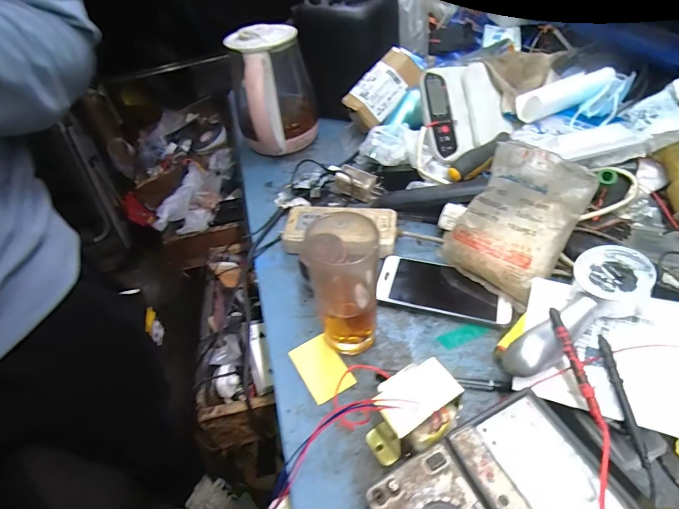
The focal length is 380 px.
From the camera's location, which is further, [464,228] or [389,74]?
[389,74]

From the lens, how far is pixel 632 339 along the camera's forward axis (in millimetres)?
345

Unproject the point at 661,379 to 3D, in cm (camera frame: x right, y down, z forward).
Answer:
(27.5, 10.6, 32.7)

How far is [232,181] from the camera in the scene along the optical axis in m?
0.930

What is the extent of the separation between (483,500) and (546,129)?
0.468 meters

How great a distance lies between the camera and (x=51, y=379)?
1.588ft

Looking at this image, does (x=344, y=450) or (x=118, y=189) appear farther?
(x=118, y=189)

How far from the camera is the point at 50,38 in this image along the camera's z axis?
0.324 metres

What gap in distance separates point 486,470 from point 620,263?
222 mm

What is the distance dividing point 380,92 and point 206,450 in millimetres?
987

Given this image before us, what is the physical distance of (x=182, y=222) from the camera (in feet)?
2.550

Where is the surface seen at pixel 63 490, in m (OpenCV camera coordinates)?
(-0.428, 0.366, 0.593)

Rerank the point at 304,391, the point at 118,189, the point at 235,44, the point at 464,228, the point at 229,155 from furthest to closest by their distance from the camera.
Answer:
the point at 118,189 > the point at 229,155 > the point at 235,44 > the point at 464,228 > the point at 304,391

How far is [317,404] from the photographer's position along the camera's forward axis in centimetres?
38.1

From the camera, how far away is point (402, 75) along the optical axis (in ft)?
2.179

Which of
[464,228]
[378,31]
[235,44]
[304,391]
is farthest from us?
[378,31]

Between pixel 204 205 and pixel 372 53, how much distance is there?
1.524 ft

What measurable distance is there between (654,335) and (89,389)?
68.0cm

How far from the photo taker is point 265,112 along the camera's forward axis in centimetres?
62.0

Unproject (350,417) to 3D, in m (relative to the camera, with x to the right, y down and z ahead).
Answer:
(0.010, 0.157, 0.369)

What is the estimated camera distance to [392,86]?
2.178 ft

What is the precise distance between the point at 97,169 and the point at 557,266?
1.682m

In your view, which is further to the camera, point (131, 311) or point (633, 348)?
point (131, 311)
